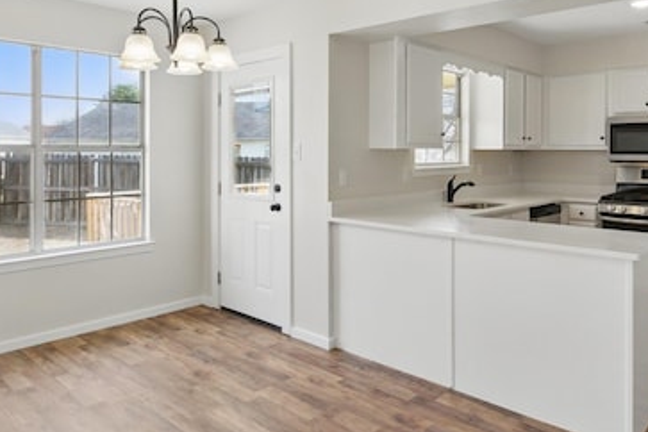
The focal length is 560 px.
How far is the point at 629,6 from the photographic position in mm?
4121

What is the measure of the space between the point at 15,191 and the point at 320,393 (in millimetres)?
2526

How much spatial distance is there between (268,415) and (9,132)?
261cm

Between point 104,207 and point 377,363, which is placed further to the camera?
point 104,207

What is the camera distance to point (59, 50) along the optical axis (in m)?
4.03

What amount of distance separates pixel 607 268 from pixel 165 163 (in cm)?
337

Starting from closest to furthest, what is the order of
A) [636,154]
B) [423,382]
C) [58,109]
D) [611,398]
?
1. [611,398]
2. [423,382]
3. [58,109]
4. [636,154]

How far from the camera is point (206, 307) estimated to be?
493 centimetres

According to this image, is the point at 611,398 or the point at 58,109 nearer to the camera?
the point at 611,398

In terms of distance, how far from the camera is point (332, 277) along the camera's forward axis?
3.95 meters

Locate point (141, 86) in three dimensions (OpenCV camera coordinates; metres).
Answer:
(-1.48, -1.06, 4.51)

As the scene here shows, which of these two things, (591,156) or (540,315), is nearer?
(540,315)

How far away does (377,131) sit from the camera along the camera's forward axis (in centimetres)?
404

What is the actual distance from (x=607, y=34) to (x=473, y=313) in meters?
3.58

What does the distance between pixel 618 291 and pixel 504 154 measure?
11.4 feet

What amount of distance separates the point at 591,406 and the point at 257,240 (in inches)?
101

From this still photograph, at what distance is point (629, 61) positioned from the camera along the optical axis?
523cm

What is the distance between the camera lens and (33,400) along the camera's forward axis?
320 cm

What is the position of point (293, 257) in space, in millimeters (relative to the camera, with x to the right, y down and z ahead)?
(-220, 293, 4163)

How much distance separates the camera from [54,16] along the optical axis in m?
3.90

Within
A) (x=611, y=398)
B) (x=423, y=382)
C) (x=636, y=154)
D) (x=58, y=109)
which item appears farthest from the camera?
(x=636, y=154)

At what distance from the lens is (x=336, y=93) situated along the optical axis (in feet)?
12.6

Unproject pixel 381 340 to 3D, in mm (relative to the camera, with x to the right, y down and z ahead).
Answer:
(365, 777, 3694)
